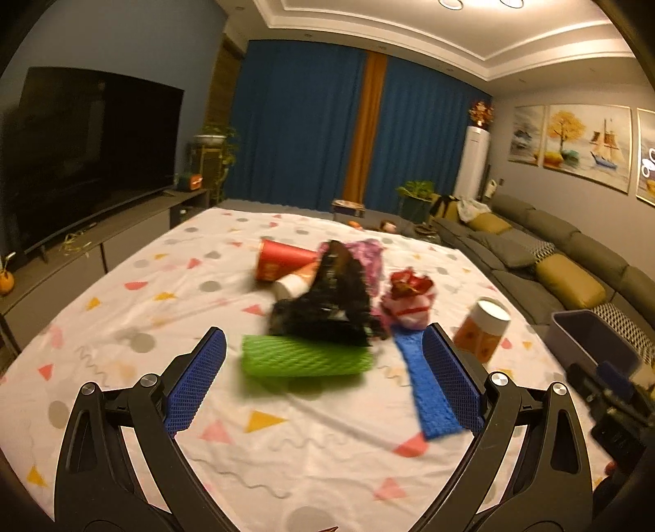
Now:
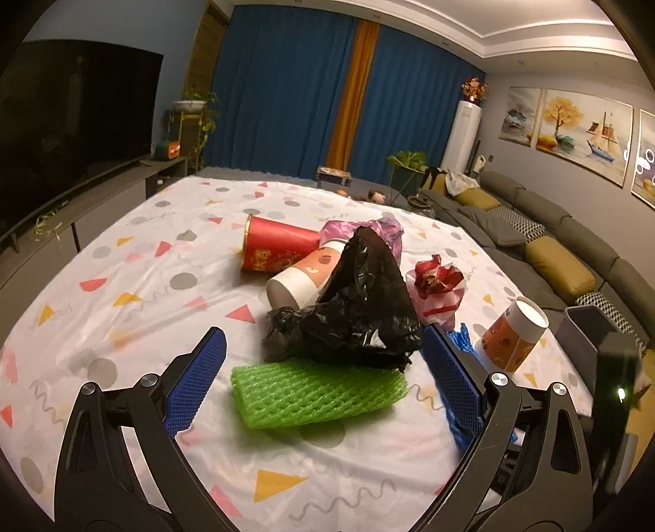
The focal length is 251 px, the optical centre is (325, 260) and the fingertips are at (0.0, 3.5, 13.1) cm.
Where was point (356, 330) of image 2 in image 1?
[325, 306]
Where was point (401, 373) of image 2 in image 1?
[369, 351]
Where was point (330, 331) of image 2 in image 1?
[309, 308]
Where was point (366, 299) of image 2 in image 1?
[333, 287]
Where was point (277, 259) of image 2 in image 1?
[284, 271]
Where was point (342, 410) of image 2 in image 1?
[318, 370]
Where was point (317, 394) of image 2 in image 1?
[301, 358]
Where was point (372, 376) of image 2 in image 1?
[344, 350]
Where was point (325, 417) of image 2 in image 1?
[305, 373]
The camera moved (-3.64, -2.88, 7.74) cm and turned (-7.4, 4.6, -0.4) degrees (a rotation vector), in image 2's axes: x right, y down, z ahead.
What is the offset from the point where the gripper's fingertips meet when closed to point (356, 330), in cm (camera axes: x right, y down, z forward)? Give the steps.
In image 1: (325, 306)
Lens distortion: small
Without the rotation = (325, 306) rotated by (7.4, -4.6, 0.4) degrees = (305, 273)
Disparity in y = 273 - 330 = -57 px
Pixels from centre = 273 - 260 = 13 px
Depth = (focal length * move down - pixels from centre * move ahead) / disparity = (251 * (-2.88) - 13 * 7.74) / (-57) = (-722.88 - 100.62) / (-57) = -823.5 / (-57) = 14.4 cm
Right of the camera ~ 1.8 cm
Down from the camera ~ 4.2 cm
Offset = (right, down, depth) - fingertips = (1.8, 4.2, 14.4) - (0.0, 3.5, 13.1) = (1.8, 0.7, 1.3) cm
If I closed now, would that point be between the fingertips? maybe
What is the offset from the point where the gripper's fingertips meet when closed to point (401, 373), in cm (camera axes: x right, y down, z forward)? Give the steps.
In image 1: (369, 351)
Lens distortion: too large to triangulate
Depth by eye ~ 17.8 cm
Right of the camera ~ 6.0 cm
Down from the camera ~ 9.0 cm
Offset = (right, down, depth) - fingertips = (6.0, 9.0, 17.8) - (0.0, 3.5, 13.1) = (6.0, 5.5, 4.7) cm
If I closed now, would that point be between the fingertips? no
